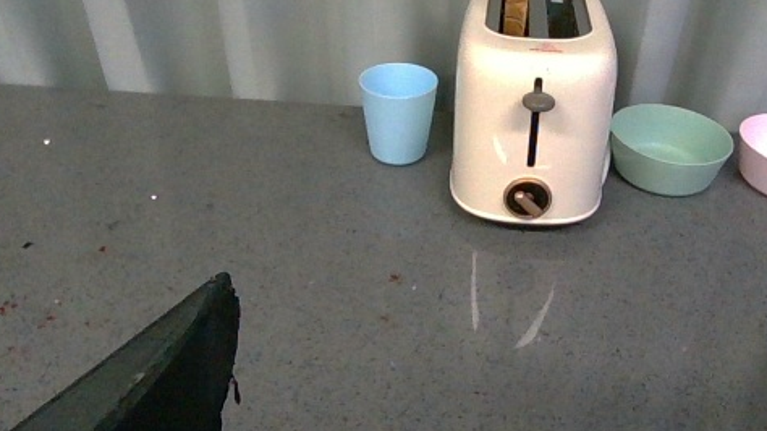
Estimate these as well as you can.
Straight-line range from the fingertips to the toaster: 15.7 inches.
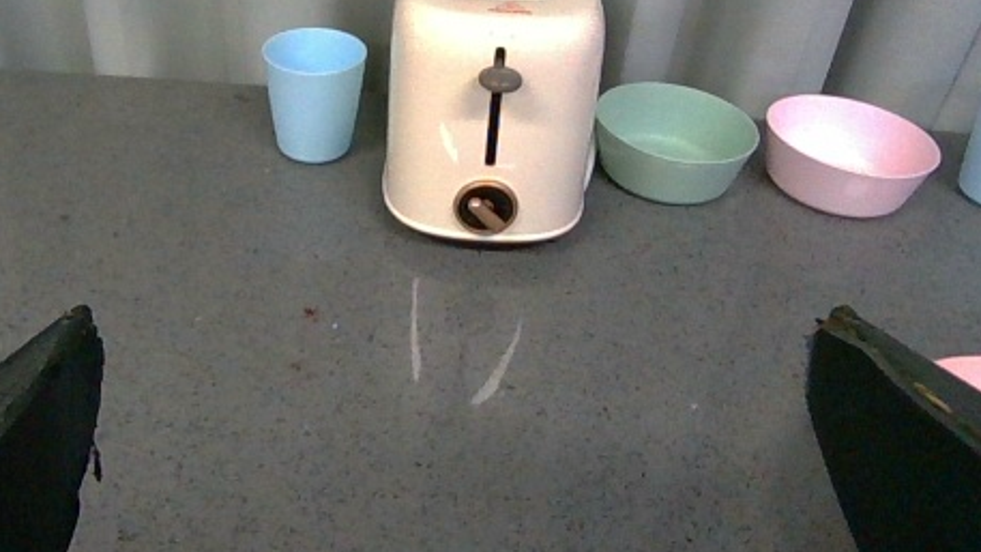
Straight-line range from the fingertips to the toaster: 15.7 inches.
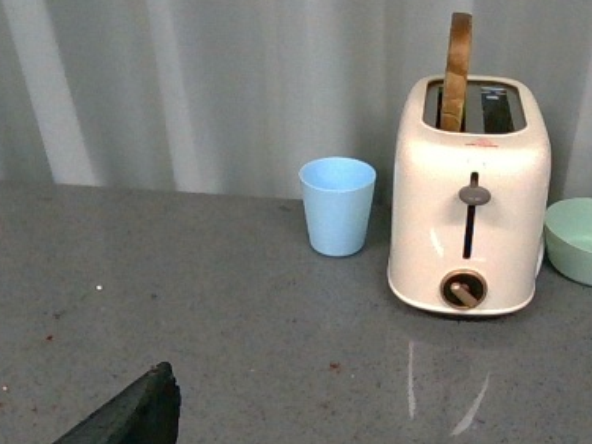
Straight-line range from the fingertips to the toaster: 15.2 inches.
